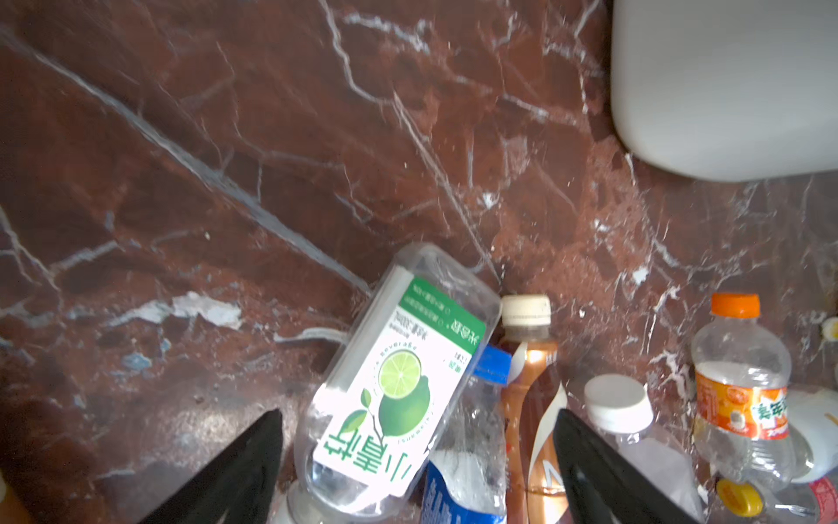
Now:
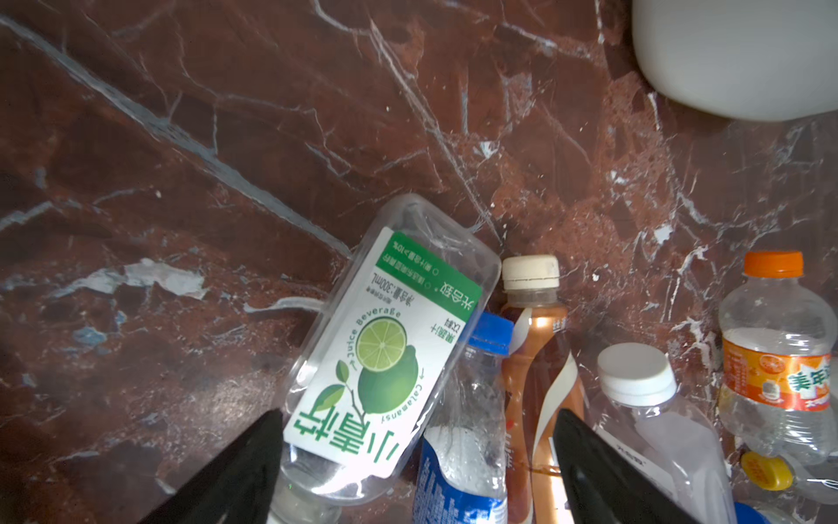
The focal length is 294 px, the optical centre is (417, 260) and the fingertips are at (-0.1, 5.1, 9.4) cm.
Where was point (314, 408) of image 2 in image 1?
[341, 431]
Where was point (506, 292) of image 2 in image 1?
[504, 327]
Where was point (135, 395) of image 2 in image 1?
[172, 416]
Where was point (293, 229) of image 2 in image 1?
[320, 267]
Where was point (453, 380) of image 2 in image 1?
[459, 407]
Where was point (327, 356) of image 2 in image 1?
[353, 384]
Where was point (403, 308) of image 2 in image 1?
[419, 342]
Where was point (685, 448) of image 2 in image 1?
[661, 472]
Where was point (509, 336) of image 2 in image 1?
[507, 367]
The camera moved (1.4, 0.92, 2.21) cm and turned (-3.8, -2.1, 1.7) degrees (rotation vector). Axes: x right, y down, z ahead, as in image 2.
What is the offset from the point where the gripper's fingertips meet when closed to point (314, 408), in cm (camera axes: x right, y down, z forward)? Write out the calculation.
In image 1: (341, 431)
Lens distortion: small
Corrected for the turn = (341, 431) rotated by (3.8, 2.1, -1.7) degrees = (359, 406)
Parallax in x = 359 - 314 = 45 px
Pixels from centre = 359 - 417 = -58 px
Depth = (focal length × move right - pixels from centre × move ahead) / parallax = (294 × 1.4 - (-58) × 2.21) / 45 = (411.6 - (-128.18)) / 45 = 539.78 / 45 = 12.0 cm
Right of the camera ≈ -4.2 cm
Down from the camera ≈ 5.6 cm
From the fingertips = (right, down, depth) - fingertips = (-4.2, 5.6, 12.0) - (-0.1, 5.1, 9.4) = (-4.1, 0.5, 2.6) cm
Is that point where the fingertips would close? no
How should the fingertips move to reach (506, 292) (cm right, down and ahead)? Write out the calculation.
In image 1: (504, 327)
Lens distortion: small, but non-square pixels can throw off triangulation
Depth ≈ 18.1 cm
Right of the camera ≈ 5.4 cm
Down from the camera ≈ 1.8 cm
From the fingertips = (right, down, depth) - fingertips = (5.4, 1.8, 18.1) - (-0.1, 5.1, 9.4) = (5.5, -3.3, 8.7) cm
Is that point where the fingertips would close? no
